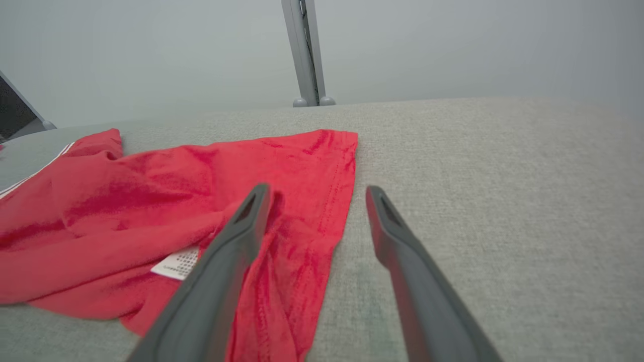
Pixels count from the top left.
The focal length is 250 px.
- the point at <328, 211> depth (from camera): 176mm
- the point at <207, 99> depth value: 673mm
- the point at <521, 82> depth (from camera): 509mm
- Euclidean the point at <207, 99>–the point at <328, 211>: 639mm
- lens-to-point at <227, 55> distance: 578mm
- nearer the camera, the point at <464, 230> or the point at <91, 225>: the point at <464, 230>
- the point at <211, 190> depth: 207mm
